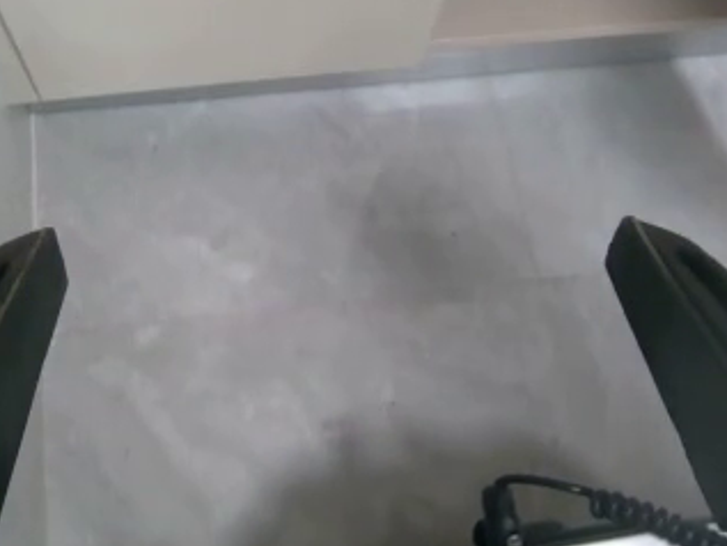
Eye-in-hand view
**Question:** Work out how far the surface at column 365, row 108 is from the camera's viewpoint. Answer in mm. Just the number.
**Answer:** 903

**Question:** Of the surface at column 58, row 409 and the surface at column 599, row 51, which one is farther from the camera?
**Answer:** surface at column 599, row 51

**Question:** From where this photo was taken, how far away is the surface at column 299, row 168 (mm)? Just the number.
**Answer:** 864

**Question:** Give me the range from the camera to the surface at column 542, row 459. Answer in mm. Just the number.
**Answer:** 812

**Question:** How far do you reckon the surface at column 365, row 108 is from the surface at column 542, row 459 (mm)? Just the number.
**Answer:** 442

**Question:** What depth would a depth sensor at the camera report for the surface at column 138, row 225 (mm)? Just the number.
**Answer:** 806

**Question:** What distance separates the surface at column 306, row 262 from the camera (mm)? Just the number.
**Answer:** 832

**Question:** Distance, the surface at column 306, row 262 to the surface at column 299, row 168 (mm)? Just the number.
**Answer:** 113

